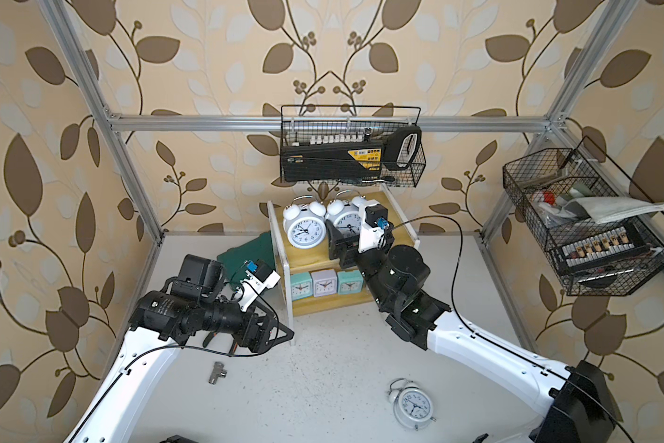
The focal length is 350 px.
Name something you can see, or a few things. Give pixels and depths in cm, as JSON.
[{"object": "teal square alarm clock", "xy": [300, 283], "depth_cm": 83.7}, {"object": "white square alarm clock", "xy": [324, 282], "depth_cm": 84.7}, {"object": "green plastic case", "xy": [231, 261], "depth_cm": 111.0}, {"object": "metal pipe fitting", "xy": [219, 370], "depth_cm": 89.8}]
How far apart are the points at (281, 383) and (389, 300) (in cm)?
44.4
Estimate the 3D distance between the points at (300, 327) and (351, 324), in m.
0.15
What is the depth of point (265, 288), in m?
0.61
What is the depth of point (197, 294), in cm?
53.6
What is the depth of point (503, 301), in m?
1.07
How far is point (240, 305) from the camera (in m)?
0.61
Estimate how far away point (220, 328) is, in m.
0.58
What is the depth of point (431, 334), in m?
0.54
